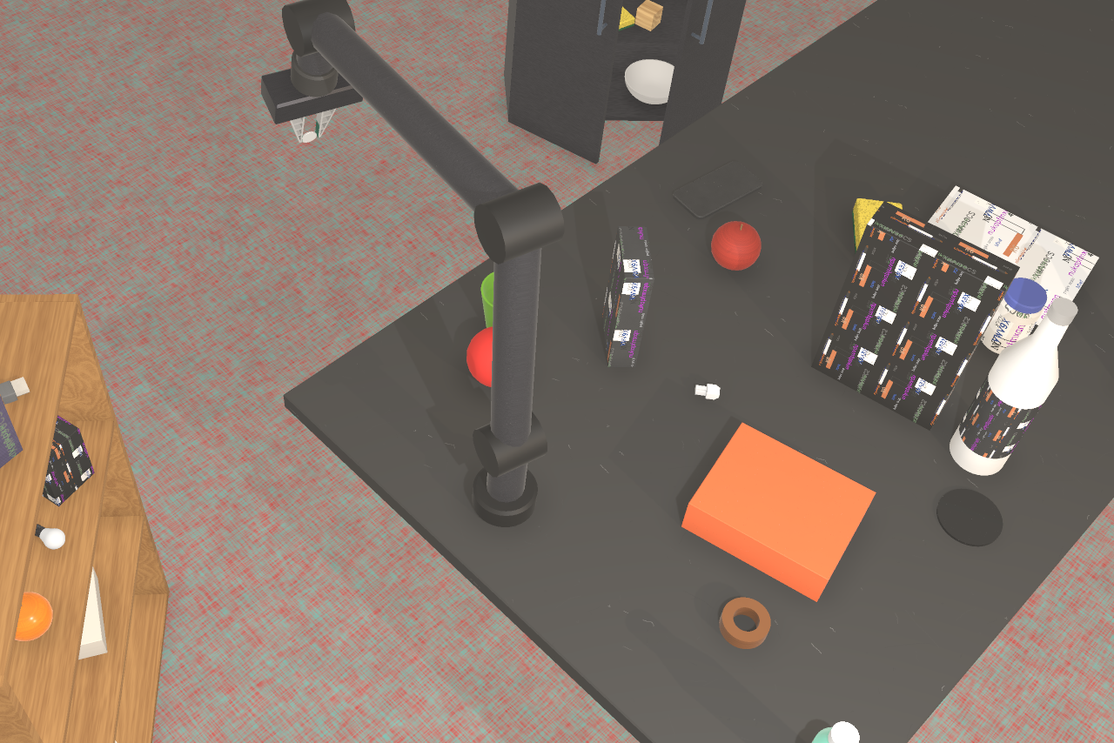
Between pixel (x=963, y=222) and the bottle at (x=1011, y=395), what's closest to the camera?
Answer: The bottle at (x=1011, y=395).
Between the plug at (x=707, y=391) and pixel (x=451, y=112), what's closest to the camera?
Answer: The plug at (x=707, y=391).
Between pixel (x=734, y=245) and the box at (x=778, y=511), what's closest to the camera?
Answer: The box at (x=778, y=511).
Between pixel (x=567, y=61) and pixel (x=942, y=381), what's closest to the camera?
Answer: Pixel (x=942, y=381).
Between pixel (x=1021, y=285) and pixel (x=433, y=134), what's closest to the camera?
Answer: Pixel (x=433, y=134).
